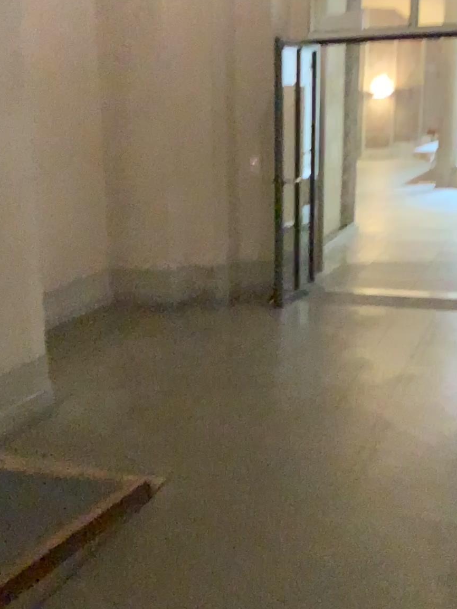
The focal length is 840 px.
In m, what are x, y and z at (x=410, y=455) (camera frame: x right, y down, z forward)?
(0.85, 0.71, 3.94)

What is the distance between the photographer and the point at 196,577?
289cm

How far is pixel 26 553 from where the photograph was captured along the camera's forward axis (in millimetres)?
2778

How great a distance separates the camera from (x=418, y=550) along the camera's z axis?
307 cm

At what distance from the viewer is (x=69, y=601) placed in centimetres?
275

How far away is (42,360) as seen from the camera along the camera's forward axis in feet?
15.0

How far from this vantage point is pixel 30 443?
411cm

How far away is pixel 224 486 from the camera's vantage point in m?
3.61

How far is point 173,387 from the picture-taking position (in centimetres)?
492

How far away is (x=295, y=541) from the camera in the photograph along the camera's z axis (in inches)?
123
